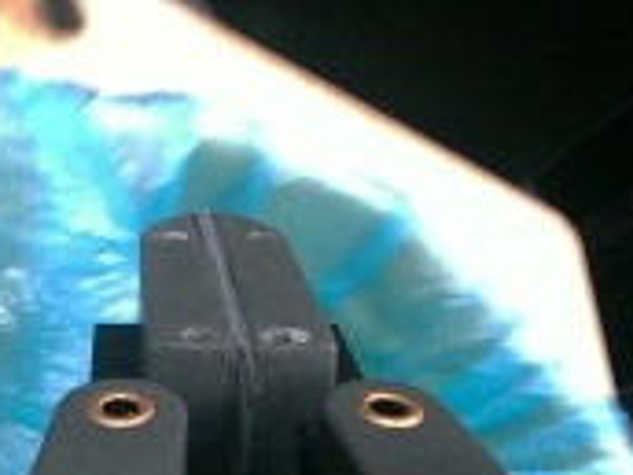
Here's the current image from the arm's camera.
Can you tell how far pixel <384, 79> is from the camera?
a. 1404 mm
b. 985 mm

a

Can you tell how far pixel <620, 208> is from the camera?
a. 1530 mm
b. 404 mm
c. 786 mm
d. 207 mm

a

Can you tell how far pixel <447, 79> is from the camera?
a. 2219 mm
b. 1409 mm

b

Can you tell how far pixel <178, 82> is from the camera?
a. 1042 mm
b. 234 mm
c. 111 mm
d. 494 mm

d

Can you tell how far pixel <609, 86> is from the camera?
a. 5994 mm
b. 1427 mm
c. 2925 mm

b

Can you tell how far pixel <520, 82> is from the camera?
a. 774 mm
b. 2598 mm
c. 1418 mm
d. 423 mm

c

